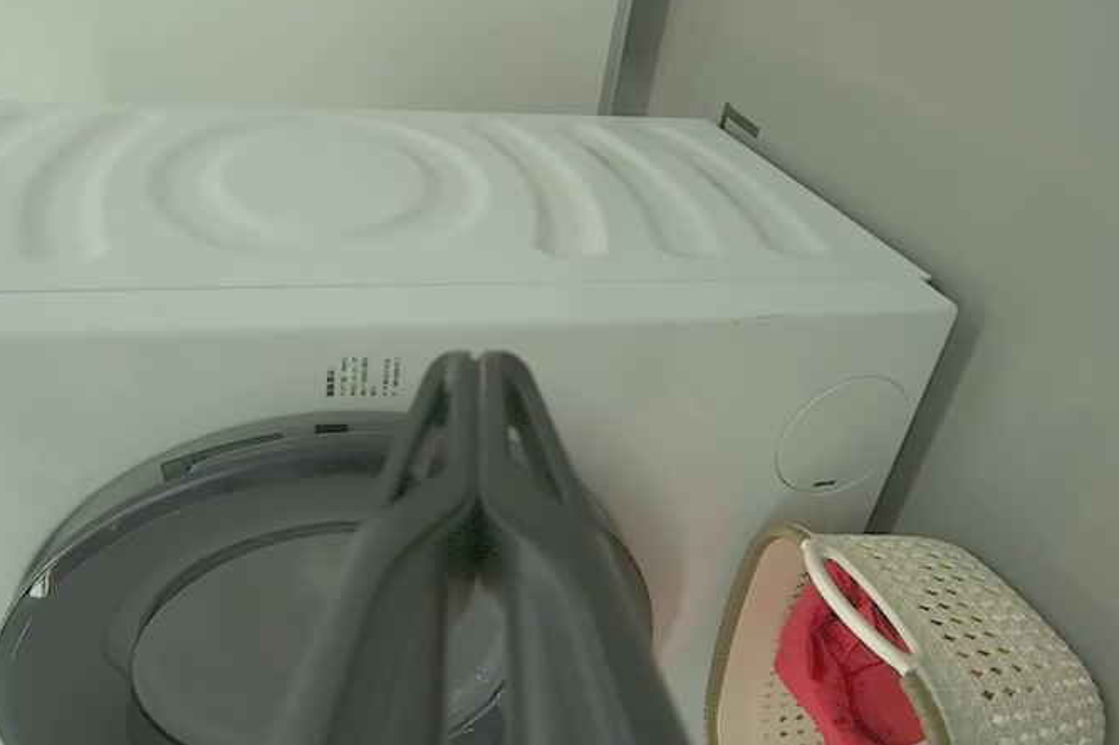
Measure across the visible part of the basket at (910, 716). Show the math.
Real size ≈ 25.9 cm
Opposite edges: (707, 716), (1103, 716)
Size in pixels = 1103 − 707 = 396 px
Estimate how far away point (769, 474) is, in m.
0.552
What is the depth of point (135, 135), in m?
0.707
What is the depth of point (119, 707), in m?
0.612
